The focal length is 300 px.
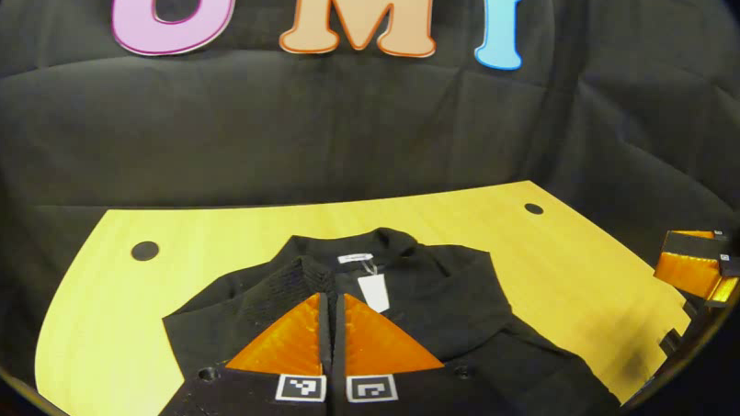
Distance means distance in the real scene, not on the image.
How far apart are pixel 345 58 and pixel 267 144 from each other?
240mm

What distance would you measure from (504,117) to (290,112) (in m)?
0.531

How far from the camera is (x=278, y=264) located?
15.22 inches

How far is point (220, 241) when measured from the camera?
1.392 feet

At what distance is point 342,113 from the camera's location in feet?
1.747

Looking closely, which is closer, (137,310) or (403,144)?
(137,310)

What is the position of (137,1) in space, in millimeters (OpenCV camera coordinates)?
(-418, -410, 260)

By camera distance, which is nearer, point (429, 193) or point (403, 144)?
point (403, 144)

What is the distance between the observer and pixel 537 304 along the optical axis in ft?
1.206

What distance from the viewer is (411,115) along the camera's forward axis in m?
0.581

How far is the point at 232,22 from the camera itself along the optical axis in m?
0.361

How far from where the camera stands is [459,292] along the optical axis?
364mm

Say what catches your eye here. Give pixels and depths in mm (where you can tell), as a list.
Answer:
- white tag [375, 292]: 377 mm
- black buttoned jacket [472, 308]: 333 mm
- yellow table [115, 326]

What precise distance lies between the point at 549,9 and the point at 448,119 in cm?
52.6

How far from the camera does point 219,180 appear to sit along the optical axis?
0.524 m

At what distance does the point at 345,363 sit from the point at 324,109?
0.513m

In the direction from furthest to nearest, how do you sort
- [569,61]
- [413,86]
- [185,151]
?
1. [569,61]
2. [413,86]
3. [185,151]

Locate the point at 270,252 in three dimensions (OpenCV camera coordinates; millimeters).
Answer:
(-151, 82, 429)
